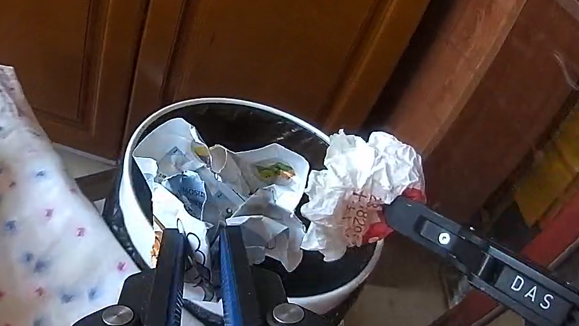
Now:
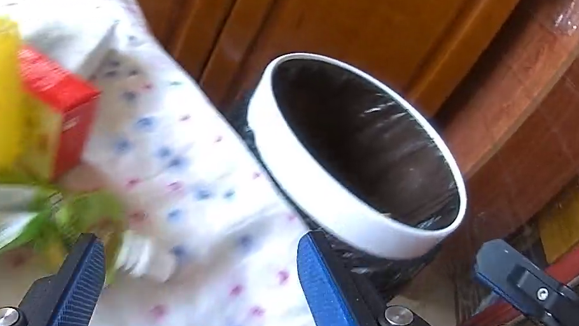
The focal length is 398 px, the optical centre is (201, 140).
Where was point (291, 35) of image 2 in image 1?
[206, 53]
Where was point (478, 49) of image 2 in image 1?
[408, 29]
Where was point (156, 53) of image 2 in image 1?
[24, 140]
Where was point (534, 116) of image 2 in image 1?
[481, 86]
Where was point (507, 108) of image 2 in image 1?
[451, 82]
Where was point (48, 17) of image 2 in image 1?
out of view
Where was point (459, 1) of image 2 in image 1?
out of view
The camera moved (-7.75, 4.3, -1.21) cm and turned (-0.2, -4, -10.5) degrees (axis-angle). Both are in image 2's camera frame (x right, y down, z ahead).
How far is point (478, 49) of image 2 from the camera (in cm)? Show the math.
Same point in image 1: (408, 29)
Lens distortion: too large to triangulate
Depth: about 56.1 cm
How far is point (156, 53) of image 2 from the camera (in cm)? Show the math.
Same point in image 1: (24, 140)
Lens distortion: too large to triangulate
Depth: about 30.5 cm
